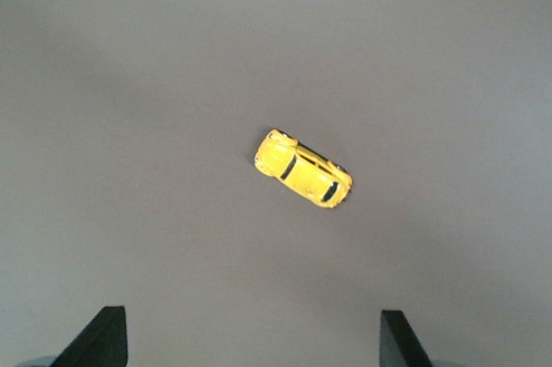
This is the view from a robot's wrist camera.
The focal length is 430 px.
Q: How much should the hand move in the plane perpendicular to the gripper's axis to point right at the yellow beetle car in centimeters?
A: Right by 1.2 cm and up by 3.0 cm.
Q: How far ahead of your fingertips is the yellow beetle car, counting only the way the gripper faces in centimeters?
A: 28.3 cm.
